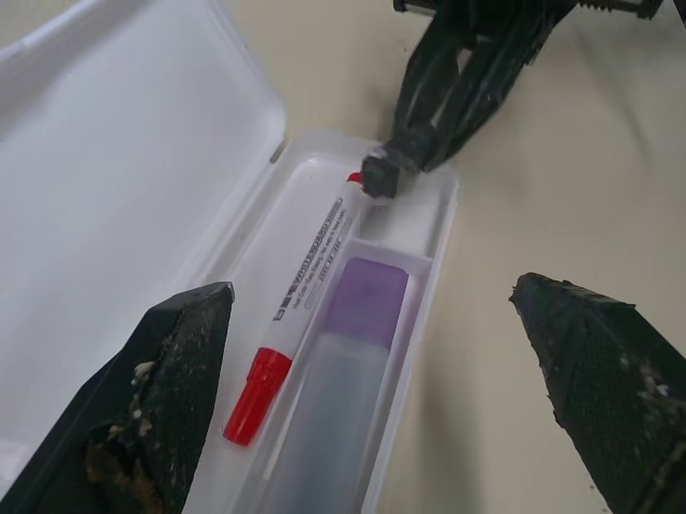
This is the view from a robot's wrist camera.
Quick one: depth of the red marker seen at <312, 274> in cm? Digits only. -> 17.7
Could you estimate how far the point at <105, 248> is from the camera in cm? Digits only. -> 14.6
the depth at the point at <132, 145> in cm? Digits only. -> 15.5
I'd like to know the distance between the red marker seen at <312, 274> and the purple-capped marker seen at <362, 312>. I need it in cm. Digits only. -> 2.7
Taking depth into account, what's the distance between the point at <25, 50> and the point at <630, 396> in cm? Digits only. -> 16.8
